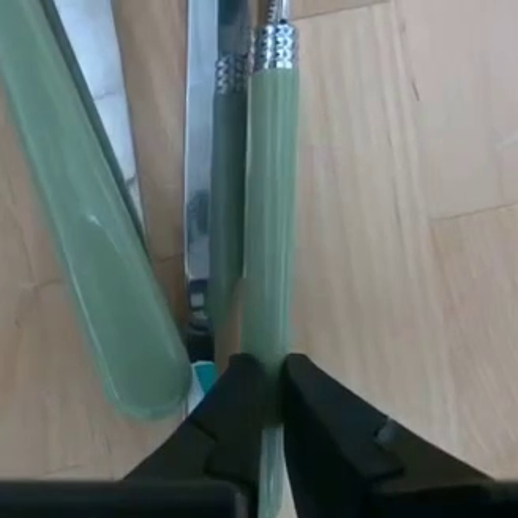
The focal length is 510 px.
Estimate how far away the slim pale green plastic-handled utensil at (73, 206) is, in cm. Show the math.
Actual size ~ 1.3 cm
Edges: (48, 216), (119, 190)
Size in pixels = sqrt((119 - 48)**2 + (216 - 190)**2) = 76 px
Distance from the camera = focal length * actual size / size in pixels = 510 * 1.3 / 76 = 8.7 cm
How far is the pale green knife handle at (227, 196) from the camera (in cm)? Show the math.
Actual size ~ 4.3 cm
Edges: (223, 327), (231, 92)
Size in pixels = sqrt((231 - 223)**2 + (327 - 92)**2) = 235 px
Distance from the camera = focal length * actual size / size in pixels = 510 * 4.3 / 235 = 9.3 cm
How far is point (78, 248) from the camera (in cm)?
8.8
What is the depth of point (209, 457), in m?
0.063
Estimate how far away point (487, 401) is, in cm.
10.9
